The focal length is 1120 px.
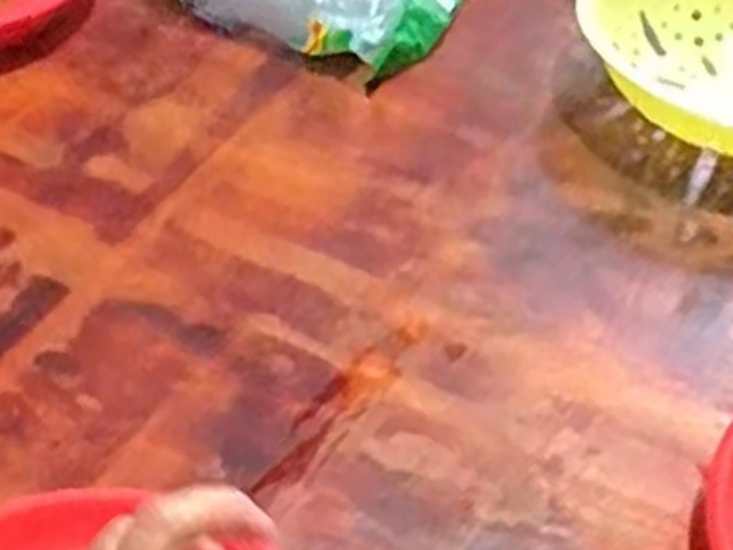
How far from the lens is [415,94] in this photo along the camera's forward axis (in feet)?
2.718

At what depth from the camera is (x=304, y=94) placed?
2.650ft

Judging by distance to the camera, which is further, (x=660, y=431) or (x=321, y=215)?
(x=321, y=215)

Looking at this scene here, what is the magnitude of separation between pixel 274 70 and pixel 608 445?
38.7 cm

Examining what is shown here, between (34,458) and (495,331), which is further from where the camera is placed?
(495,331)

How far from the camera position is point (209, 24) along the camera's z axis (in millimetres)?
854

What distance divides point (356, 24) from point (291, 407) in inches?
12.99

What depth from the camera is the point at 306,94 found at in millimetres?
809

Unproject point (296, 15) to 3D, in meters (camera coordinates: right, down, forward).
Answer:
(-0.053, -0.195, 0.836)

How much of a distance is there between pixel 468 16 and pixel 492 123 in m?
0.140

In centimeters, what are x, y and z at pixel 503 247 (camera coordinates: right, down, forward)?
(8.6, -1.8, 71.1)

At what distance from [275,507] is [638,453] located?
0.196 m

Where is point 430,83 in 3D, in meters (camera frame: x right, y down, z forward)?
(0.048, -0.144, 0.841)

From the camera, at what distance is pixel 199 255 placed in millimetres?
681

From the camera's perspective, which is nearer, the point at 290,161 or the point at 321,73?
the point at 290,161

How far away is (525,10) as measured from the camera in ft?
3.039

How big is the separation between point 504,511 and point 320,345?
14.2cm

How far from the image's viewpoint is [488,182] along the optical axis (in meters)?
0.758

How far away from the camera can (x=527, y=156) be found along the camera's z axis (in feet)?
2.573

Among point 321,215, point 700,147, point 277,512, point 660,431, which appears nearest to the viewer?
point 277,512

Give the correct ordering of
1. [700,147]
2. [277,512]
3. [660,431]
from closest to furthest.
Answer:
[277,512] → [660,431] → [700,147]

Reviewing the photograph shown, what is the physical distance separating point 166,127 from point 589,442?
0.361 meters

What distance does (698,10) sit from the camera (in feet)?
2.971
